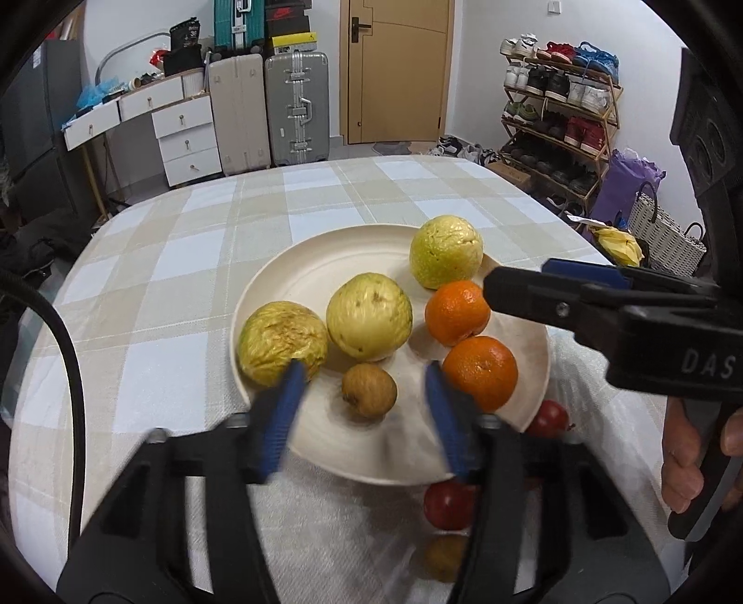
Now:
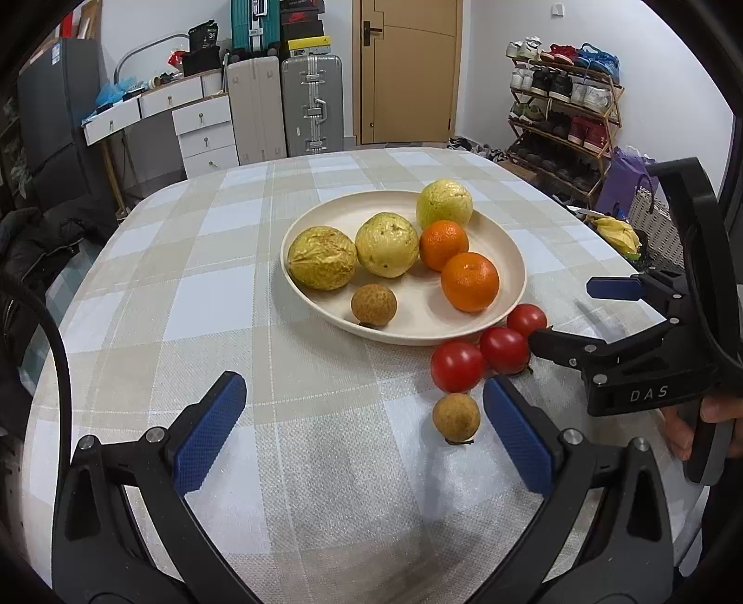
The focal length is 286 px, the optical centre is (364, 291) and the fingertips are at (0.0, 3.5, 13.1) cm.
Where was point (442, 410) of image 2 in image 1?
[434, 561]
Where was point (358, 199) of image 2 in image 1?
[336, 237]
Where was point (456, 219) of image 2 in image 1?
[463, 275]
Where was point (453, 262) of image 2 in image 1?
[461, 350]
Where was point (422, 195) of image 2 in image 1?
[418, 238]
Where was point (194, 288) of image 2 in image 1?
[143, 361]
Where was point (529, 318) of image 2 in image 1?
[547, 418]
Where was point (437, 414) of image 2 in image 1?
[428, 562]
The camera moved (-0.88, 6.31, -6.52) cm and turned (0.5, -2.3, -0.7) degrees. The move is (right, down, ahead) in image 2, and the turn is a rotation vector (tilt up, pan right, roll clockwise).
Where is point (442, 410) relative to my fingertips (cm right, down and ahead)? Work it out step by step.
Same point in image 1: (434, 561)
Lens distortion: too large to triangulate
Estimated depth ~ 15.1 cm
Right of the camera ~ 4.5 cm
Down from the camera ~ 6.9 cm
From the fingertips = (right, down, depth) - fingertips = (4.5, 6.9, 15.1) - (0.0, 3.5, 13.1) = (4.5, 3.4, 2.0) cm
Between the fingers? no
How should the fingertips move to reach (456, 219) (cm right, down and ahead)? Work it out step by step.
Same point in image 1: (463, 275)
Lens distortion: small
Corrected for the turn = (463, 275) rotated by (-0.5, 2.3, 0.7) degrees = (476, 279)
Parallax in y = 279 - 219 = 60 px
Pixels from centre = 279 - 291 = -12 px
Depth = (focal length * move down - pixels from centre * move ahead) / parallax = (286 * 6.31 - (-12) * (-6.52)) / 60 = (1804.66 - 78.24) / 60 = 1726.42 / 60 = 28.8 cm
Right of the camera ~ 9.8 cm
Down from the camera ~ -7.6 cm
From the fingertips = (right, down, depth) - fingertips = (9.8, -7.6, 28.8) - (0.0, 3.5, 13.1) = (9.8, -11.1, 15.7) cm
Between the fingers? no
